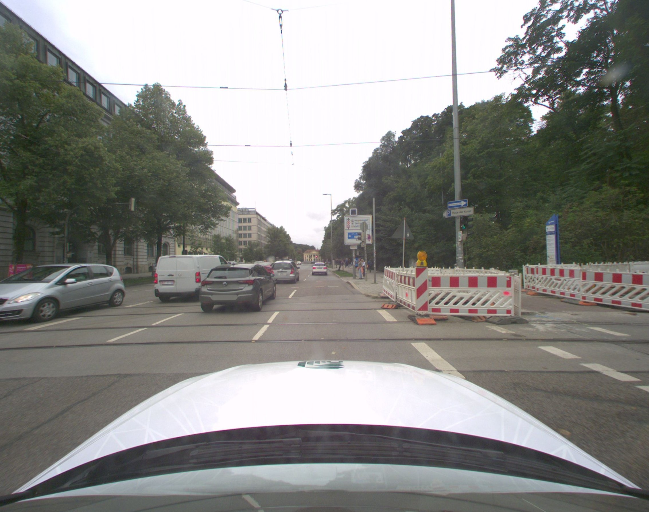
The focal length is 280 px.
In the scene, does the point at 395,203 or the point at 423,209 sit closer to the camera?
the point at 395,203

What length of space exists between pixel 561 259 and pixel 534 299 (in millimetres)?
4890

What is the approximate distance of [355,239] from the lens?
23.5 m

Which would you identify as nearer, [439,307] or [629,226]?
[439,307]

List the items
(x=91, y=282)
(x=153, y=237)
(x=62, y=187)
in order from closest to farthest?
1. (x=91, y=282)
2. (x=62, y=187)
3. (x=153, y=237)

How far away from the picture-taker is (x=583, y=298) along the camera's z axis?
8.48 metres

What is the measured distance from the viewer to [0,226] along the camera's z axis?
21072 mm

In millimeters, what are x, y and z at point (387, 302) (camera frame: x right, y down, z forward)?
(1957, 1449, 8832)

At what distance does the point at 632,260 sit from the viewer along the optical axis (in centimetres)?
1234

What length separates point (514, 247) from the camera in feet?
49.9

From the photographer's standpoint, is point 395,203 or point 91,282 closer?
point 91,282

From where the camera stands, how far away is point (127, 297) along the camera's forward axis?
10.3 meters

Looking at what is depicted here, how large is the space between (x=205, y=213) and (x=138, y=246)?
16489 millimetres

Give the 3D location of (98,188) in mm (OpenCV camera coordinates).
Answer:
(-12671, -3754, 15193)

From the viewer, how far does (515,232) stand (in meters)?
14.4

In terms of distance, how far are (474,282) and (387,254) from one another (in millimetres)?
23884

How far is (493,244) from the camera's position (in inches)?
637

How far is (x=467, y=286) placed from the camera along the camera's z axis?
21.4ft

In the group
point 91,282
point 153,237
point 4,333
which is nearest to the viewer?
point 4,333

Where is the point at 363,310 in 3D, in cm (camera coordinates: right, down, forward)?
(111, 156, 805)

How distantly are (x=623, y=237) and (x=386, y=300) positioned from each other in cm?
1129

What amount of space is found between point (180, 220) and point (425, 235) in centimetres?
2294

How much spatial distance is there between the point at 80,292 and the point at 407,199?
28.1m
